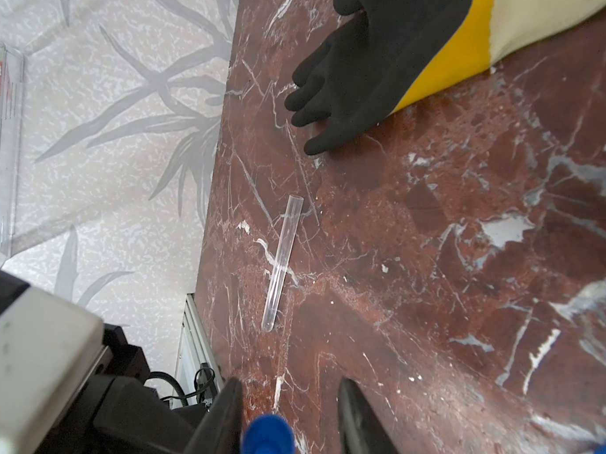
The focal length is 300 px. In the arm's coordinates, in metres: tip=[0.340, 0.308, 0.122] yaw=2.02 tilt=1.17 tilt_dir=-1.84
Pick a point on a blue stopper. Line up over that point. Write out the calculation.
Blue stopper: at (269, 437)
Going straight down, the gripper lands at: (289, 390)
Offset right in the image ~ 0.004 m
Offset up in the image ~ -0.010 m
Image right, in the arm's axes = (cos(yaw), sin(yaw)) = (cos(2.02), sin(2.02)) = (-0.434, 0.901)
Image up, in the arm's axes = (-sin(yaw), cos(yaw)) = (-0.901, -0.434)
Move = offset right * image right + offset up * image up = 0.004 * (-0.434, 0.901) + (-0.010) * (-0.901, -0.434) = (0.007, 0.008) m
New position = tip + move = (0.340, 0.308) + (0.007, 0.008) = (0.347, 0.316) m
Length of the move = sqrt(0.007**2 + 0.008**2) = 0.011 m
Lined up before the move (within 0.02 m)? 0.011 < 0.02, so yes
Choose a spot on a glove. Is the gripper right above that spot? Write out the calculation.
Glove: at (445, 12)
Going straight down, the gripper lands at: (289, 390)
Offset right in the image ~ 0.011 m
Offset up in the image ~ 0.166 m
Image right, in the arm's axes = (cos(yaw), sin(yaw)) = (cos(2.02), sin(2.02)) = (-0.434, 0.901)
Image up, in the arm's axes = (-sin(yaw), cos(yaw)) = (-0.901, -0.434)
Move = offset right * image right + offset up * image up = 0.011 * (-0.434, 0.901) + 0.166 * (-0.901, -0.434) = (-0.154, -0.062) m
New position = tip + move = (0.340, 0.308) + (-0.154, -0.062) = (0.186, 0.246) m
Length of the move = sqrt((-0.154)**2 + (-0.062)**2) = 0.166 m
Lined up (within 0.02 m)? 0.166 >= 0.02, so no
